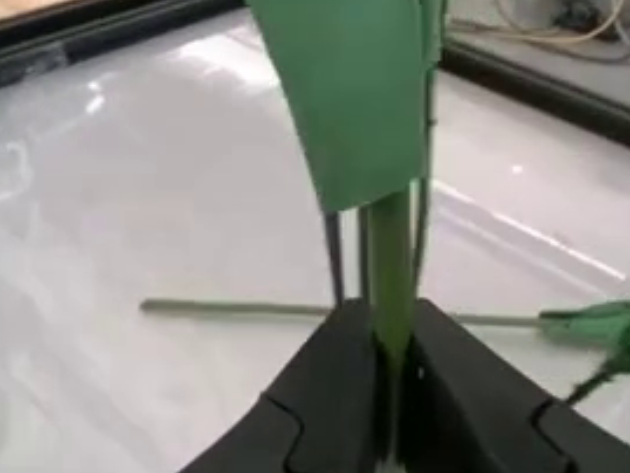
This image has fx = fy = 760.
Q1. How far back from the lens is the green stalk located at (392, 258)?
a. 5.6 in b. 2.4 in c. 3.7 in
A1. c

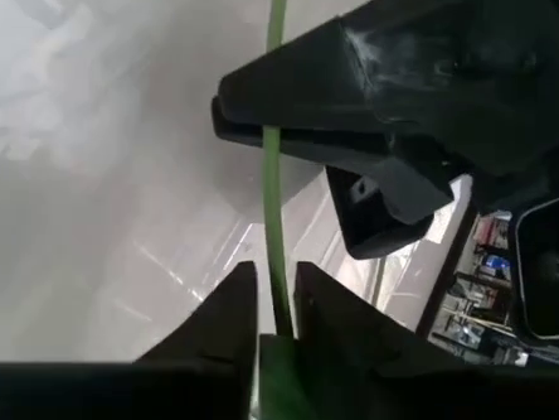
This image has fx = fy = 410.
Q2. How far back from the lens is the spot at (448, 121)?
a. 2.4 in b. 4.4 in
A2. b

